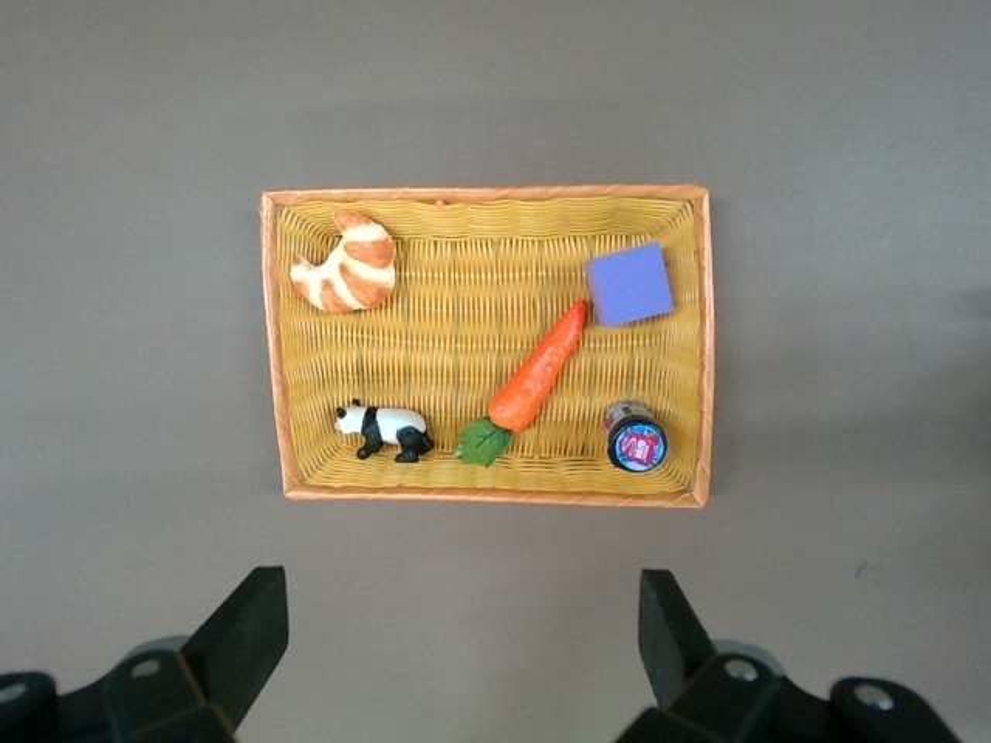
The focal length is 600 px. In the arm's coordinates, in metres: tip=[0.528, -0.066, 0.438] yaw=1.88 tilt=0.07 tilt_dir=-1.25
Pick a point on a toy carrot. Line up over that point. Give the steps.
Toy carrot: pixel (514, 406)
Where the gripper would land: (520, 406)
Gap right in the image ≈ -0.005 m
Gap up in the image ≈ 0.000 m
Image right, in the arm's axes = (cos(yaw), sin(yaw)) = (cos(1.88), sin(1.88)) = (-0.304, 0.953)
Image up, in the arm's axes = (-sin(yaw), cos(yaw)) = (-0.953, -0.304)
Move = gap right · image right + gap up · image up = -0.005 · (-0.304, 0.953) + 0.000 · (-0.953, -0.304) = (0.002, -0.005) m
Goal = tip + move = (0.528, -0.066) + (0.002, -0.005) = (0.530, -0.071) m
Length of the move = √(0.002² + (-0.005)²) = 0.005 m
Already lined up (within 0.02 m)? 0.005 < 0.02, so yes
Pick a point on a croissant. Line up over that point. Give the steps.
Croissant: pixel (356, 277)
Where the gripper would land: (520, 406)
Gap right in the image ≈ -0.148 m
Gap up in the image ≈ 0.122 m
Image right, in the arm's axes = (cos(yaw), sin(yaw)) = (cos(1.88), sin(1.88)) = (-0.304, 0.953)
Image up, in the arm's axes = (-sin(yaw), cos(yaw)) = (-0.953, -0.304)
Move = gap right · image right + gap up · image up = -0.148 · (-0.304, 0.953) + 0.122 · (-0.953, -0.304) = (-0.071, -0.178) m
Goal = tip + move = (0.528, -0.066) + (-0.071, -0.178) = (0.457, -0.244) m
Length of the move = √((-0.071)² + (-0.178)²) = 0.192 m
Already lined up (within 0.02 m)? 0.192 ≥ 0.02, so no
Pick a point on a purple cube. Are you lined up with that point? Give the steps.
Purple cube: pixel (627, 279)
Where the gripper would land: (520, 406)
Gap right in the image ≈ 0.095 m
Gap up in the image ≈ 0.113 m
Image right, in the arm's axes = (cos(yaw), sin(yaw)) = (cos(1.88), sin(1.88)) = (-0.304, 0.953)
Image up, in the arm's axes = (-sin(yaw), cos(yaw)) = (-0.953, -0.304)
Move = gap right · image right + gap up · image up = 0.095 · (-0.304, 0.953) + 0.113 · (-0.953, -0.304) = (-0.137, 0.056) m
Goal = tip + move = (0.528, -0.066) + (-0.137, 0.056) = (0.391, -0.010) m
Length of the move = √((-0.137)² + 0.056²) = 0.148 m
Lined up (within 0.02 m)? 0.148 ≥ 0.02, so no
